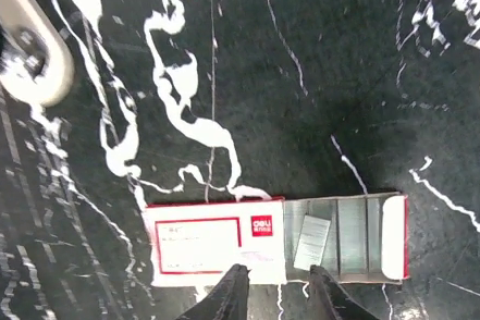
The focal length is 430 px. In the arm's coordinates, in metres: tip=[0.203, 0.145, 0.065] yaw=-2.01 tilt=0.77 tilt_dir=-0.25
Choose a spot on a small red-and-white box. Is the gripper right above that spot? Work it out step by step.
Small red-and-white box: at (213, 243)
Going straight down, the gripper lands at: (303, 251)
Error right in the picture ≈ -0.042 m
Error up in the picture ≈ 0.005 m
Picture right, in the arm's axes = (cos(yaw), sin(yaw)) = (cos(-2.01), sin(-2.01)) = (-0.425, -0.905)
Picture up, in the arm's axes = (-sin(yaw), cos(yaw)) = (0.905, -0.425)
Move = error right * picture right + error up * picture up = -0.042 * (-0.425, -0.905) + 0.005 * (0.905, -0.425) = (0.022, 0.036) m
Target = tip + move = (0.203, 0.145) + (0.022, 0.036) = (0.225, 0.181) m
Distance to move = sqrt(0.022^2 + 0.036^2) = 0.042 m
Lined up (within 0.02 m)? 0.042 >= 0.02, so no
